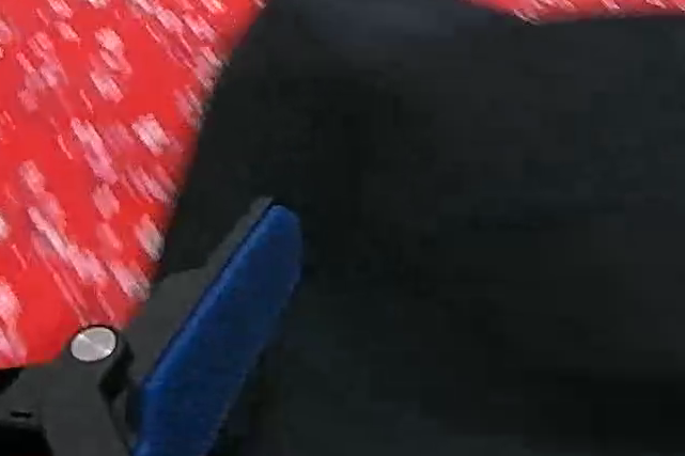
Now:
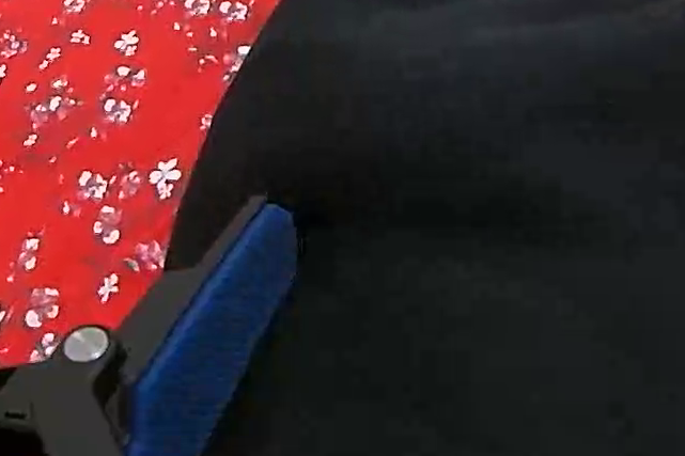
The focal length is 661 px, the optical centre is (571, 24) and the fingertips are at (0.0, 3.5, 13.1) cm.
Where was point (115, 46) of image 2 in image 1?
[100, 43]
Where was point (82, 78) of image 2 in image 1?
[72, 62]
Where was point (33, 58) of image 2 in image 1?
[22, 40]
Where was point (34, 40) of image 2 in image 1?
[22, 27]
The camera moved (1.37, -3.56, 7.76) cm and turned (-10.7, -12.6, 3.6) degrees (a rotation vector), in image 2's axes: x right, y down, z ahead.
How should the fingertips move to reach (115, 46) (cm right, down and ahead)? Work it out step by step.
Same point in image 1: (100, 43)
Lens distortion: too large to triangulate
Depth ≈ 19.8 cm
Right of the camera ≈ -16.5 cm
Down from the camera ≈ 0.8 cm
From the fingertips = (right, down, depth) - fingertips = (-16.5, 0.8, 19.8) - (0.0, 3.5, 13.1) = (-16.5, -2.7, 6.7) cm
Is that point where the fingertips would close? no
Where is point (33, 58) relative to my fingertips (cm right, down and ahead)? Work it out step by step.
Same point in image 1: (22, 40)
Lens distortion: large, but it mostly cancels out here
Without the rotation = (22, 40) rotated by (10.7, 12.6, -3.6) degrees = (228, -52)
Parallax in x = 228 - 33 = 195 px
Pixels from centre = 228 - 571 = -343 px
Depth = (focal length * move right - pixels from centre * move ahead) / parallax = (661 * 1.37 - (-343) * 7.76) / 195 = (905.57 - (-2661.68)) / 195 = 3567.25 / 195 = 18.3 cm
Right of the camera ≈ -19.8 cm
Down from the camera ≈ 1.2 cm
From the fingertips = (right, down, depth) - fingertips = (-19.8, 1.2, 18.3) - (0.0, 3.5, 13.1) = (-19.8, -2.3, 5.2) cm
Is that point where the fingertips would close? no
